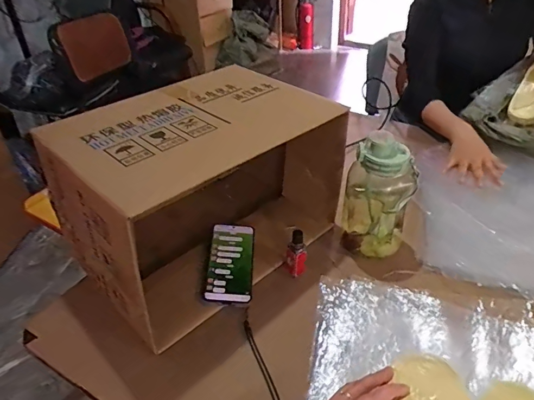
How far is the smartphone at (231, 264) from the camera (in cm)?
68.6
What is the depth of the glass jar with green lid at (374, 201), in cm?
70.2
